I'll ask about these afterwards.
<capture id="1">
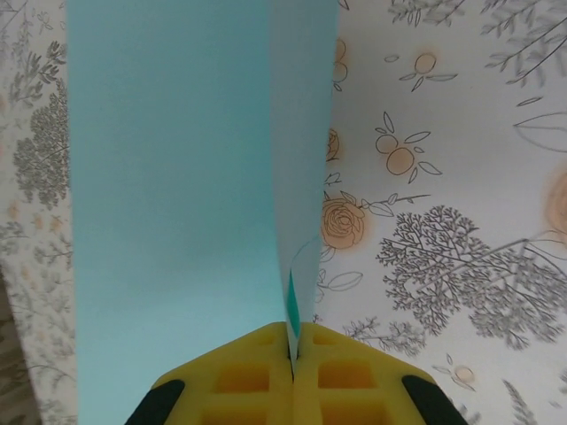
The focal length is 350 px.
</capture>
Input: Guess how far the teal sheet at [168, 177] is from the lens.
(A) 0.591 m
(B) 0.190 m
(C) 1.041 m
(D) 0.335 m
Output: (B)
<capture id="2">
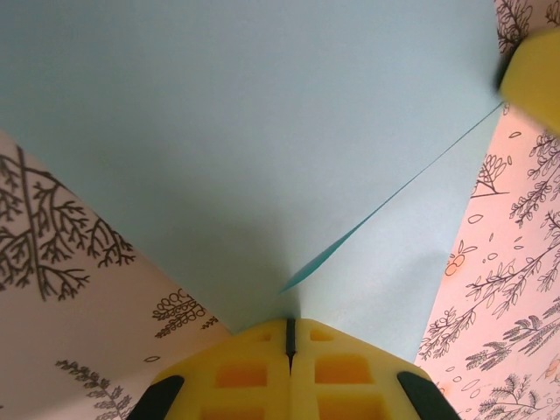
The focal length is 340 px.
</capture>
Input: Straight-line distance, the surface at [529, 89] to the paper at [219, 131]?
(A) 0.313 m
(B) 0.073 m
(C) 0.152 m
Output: (B)
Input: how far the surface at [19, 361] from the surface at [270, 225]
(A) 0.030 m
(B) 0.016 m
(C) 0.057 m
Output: (C)
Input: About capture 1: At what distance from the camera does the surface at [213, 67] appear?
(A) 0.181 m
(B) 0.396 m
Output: (A)
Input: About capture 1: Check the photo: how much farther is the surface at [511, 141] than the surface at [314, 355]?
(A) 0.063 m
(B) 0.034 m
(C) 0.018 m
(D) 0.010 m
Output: (A)
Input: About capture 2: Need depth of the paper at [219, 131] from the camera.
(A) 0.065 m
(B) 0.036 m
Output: (A)
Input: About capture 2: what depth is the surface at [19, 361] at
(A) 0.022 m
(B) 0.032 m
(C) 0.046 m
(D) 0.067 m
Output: (D)
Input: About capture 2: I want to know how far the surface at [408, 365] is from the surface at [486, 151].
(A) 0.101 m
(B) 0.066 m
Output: (B)
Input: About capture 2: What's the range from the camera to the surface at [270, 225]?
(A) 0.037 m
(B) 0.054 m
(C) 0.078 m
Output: (C)
